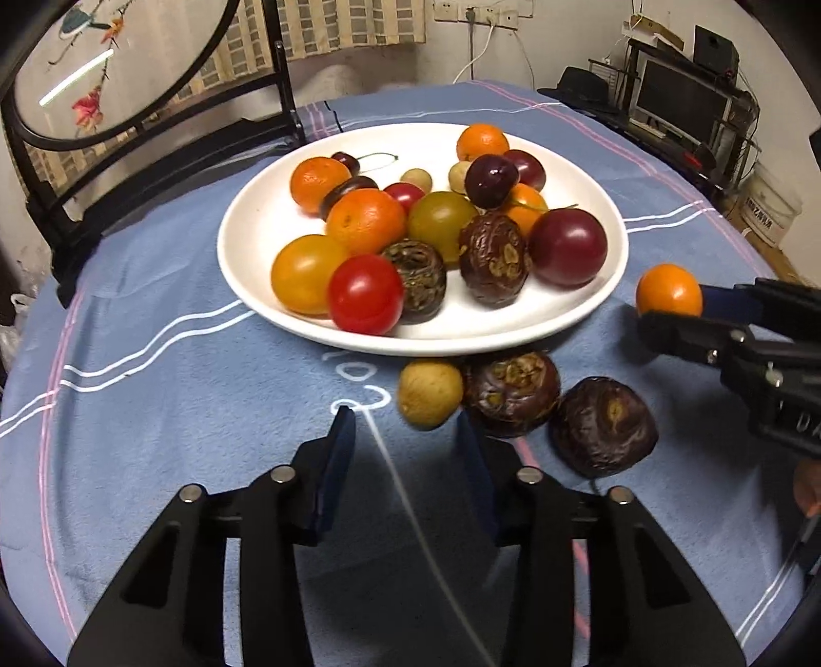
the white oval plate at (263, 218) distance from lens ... 19.1 centimeters
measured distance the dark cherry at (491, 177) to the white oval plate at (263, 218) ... 15.2 centimeters
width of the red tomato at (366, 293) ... 2.7 centimeters
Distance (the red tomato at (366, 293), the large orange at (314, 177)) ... 12.3 centimeters
